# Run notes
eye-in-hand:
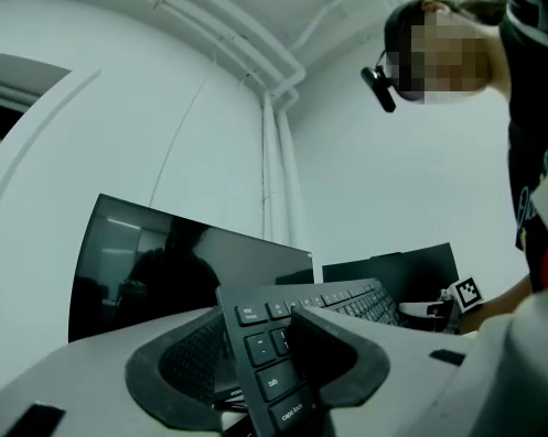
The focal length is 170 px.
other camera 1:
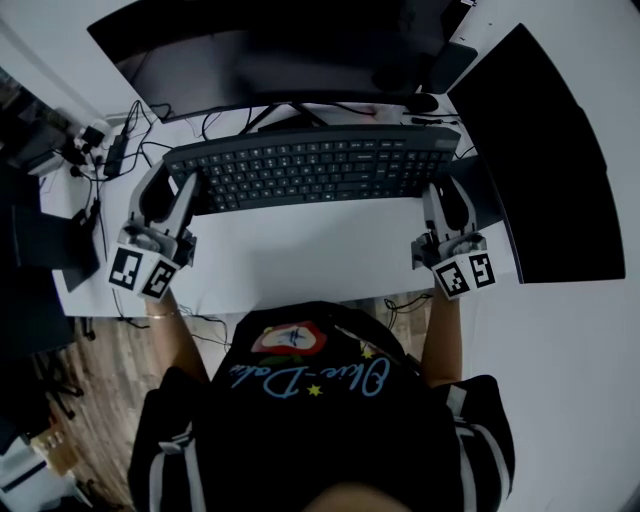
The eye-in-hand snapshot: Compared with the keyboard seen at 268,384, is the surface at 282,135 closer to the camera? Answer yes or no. no
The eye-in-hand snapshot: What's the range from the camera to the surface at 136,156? approximately 45.0 cm
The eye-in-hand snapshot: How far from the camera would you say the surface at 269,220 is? approximately 79.3 cm
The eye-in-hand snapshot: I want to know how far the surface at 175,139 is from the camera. approximately 59.9 cm
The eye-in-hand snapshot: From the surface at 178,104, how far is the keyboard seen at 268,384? approximately 100.6 cm
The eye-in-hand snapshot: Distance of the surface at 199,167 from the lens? approximately 64.9 cm
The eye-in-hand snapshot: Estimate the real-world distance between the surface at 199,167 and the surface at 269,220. approximately 39.9 cm
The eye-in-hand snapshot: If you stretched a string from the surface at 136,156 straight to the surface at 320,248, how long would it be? approximately 106.5 cm
